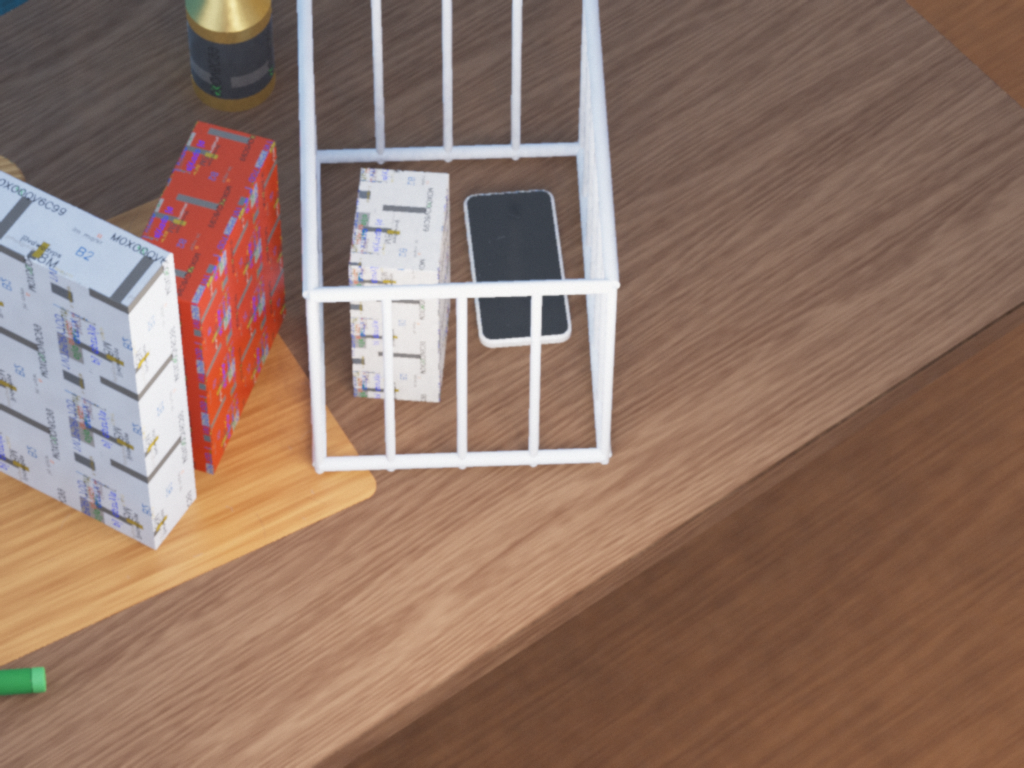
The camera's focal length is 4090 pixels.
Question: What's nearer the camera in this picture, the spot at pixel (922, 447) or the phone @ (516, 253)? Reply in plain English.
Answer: Of the spot at pixel (922, 447) and the phone @ (516, 253), the lower depth value goes to the phone @ (516, 253).

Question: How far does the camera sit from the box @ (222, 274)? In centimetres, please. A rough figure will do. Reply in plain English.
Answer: Relative to the camera, the box @ (222, 274) sits at a depth of 290 cm.

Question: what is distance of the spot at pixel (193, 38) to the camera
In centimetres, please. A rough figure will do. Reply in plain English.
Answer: In this image, the depth of the spot at pixel (193, 38) is roughly 318 cm.

